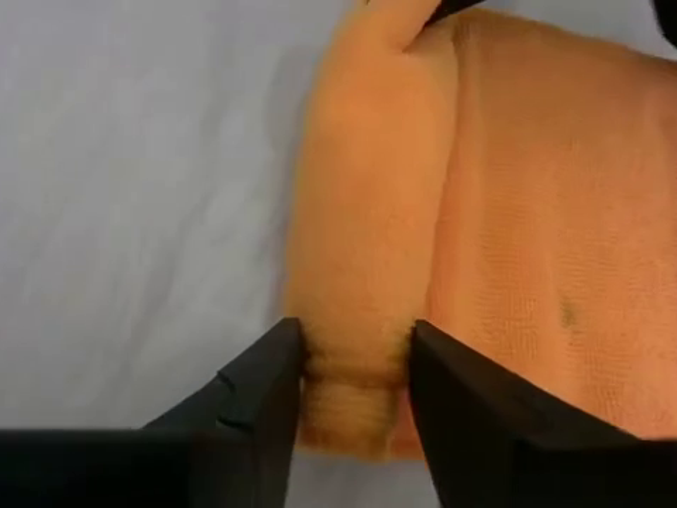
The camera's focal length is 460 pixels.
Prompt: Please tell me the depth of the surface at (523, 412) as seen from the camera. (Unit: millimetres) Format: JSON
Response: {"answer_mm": 65}

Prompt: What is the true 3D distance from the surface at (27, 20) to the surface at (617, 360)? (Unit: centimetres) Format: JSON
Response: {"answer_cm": 20.7}

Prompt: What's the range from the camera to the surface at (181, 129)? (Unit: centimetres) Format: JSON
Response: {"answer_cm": 13.8}

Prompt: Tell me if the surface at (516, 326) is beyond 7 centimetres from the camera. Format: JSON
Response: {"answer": true}

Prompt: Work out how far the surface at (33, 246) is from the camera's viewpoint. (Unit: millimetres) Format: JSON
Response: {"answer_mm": 117}

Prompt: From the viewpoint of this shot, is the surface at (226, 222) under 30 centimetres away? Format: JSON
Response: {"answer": true}

